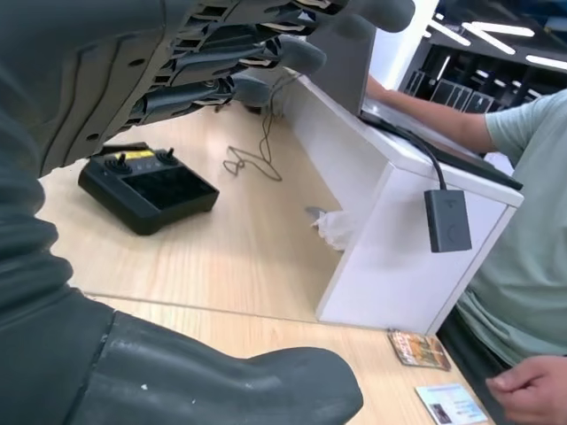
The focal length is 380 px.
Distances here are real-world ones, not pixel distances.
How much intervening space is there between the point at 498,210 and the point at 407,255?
0.12 metres

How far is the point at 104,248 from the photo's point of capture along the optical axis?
0.46m

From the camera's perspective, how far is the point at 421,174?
15.45 inches

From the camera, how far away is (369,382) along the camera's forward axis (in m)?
0.41

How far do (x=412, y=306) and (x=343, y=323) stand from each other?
9.4cm

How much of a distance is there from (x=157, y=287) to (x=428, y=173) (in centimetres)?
32.0

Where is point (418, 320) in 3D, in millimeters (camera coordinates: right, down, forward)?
(184, 146, 500)

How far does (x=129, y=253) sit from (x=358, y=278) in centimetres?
27.3

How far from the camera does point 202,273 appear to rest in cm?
48.3

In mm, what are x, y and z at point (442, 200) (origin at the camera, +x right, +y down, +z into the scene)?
(160, -12, 369)

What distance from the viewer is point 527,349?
1.935 feet

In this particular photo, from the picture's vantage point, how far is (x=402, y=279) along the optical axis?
0.46 m

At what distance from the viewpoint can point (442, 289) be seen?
479 millimetres

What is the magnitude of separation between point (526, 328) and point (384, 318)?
32.1 cm

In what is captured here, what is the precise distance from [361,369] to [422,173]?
229 mm

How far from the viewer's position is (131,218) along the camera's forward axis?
49.7 cm

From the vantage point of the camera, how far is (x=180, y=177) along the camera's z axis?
604 millimetres

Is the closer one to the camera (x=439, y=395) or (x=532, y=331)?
(x=439, y=395)

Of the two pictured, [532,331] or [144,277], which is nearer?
[144,277]

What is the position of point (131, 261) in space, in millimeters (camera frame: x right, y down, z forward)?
(-174, 57, 458)

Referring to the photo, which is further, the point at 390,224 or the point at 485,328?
the point at 485,328
